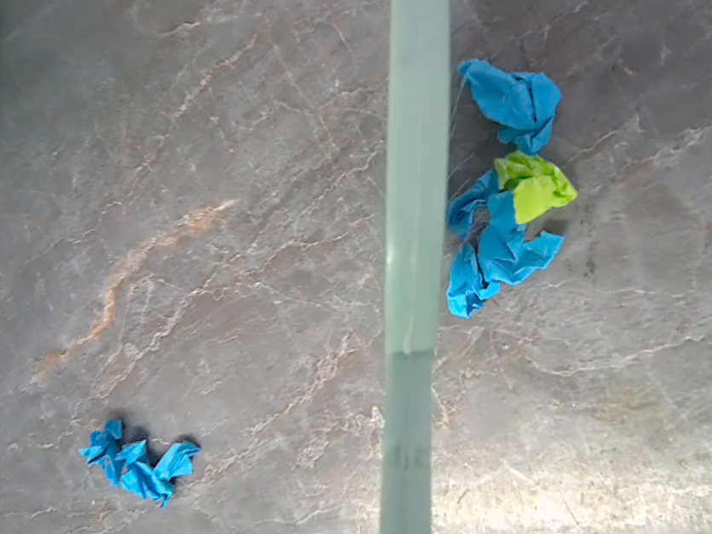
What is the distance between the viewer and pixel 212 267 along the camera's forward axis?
28.5 centimetres

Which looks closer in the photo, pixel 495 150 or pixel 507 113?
pixel 507 113

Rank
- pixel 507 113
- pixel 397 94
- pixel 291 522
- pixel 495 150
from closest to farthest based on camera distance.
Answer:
pixel 397 94
pixel 507 113
pixel 495 150
pixel 291 522

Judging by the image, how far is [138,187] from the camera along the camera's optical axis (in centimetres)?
30.2

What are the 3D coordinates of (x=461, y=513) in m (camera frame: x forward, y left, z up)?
(0.238, -0.045, -0.097)

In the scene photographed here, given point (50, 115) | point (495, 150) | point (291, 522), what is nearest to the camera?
point (495, 150)

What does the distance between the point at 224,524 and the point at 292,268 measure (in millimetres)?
134

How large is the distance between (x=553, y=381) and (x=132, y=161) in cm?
22.6

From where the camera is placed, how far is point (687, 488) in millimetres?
197

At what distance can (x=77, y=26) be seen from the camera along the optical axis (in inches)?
12.18

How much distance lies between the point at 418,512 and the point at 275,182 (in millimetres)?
195

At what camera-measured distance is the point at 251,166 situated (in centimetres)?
26.8

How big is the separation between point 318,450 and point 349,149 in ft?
0.423

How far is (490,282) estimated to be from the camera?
8.29 inches

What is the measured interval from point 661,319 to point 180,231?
21.8 centimetres

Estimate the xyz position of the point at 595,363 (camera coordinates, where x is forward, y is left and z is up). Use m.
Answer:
(0.207, -0.089, -0.033)

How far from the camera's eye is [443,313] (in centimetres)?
23.3

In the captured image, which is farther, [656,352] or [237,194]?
[237,194]

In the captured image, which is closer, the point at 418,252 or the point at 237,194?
the point at 418,252

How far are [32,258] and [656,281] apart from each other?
12.87 inches

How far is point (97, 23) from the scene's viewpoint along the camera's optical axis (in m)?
0.302

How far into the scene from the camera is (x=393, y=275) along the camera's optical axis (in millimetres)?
97

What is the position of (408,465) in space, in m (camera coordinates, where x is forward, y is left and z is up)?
(0.092, -0.009, -0.030)
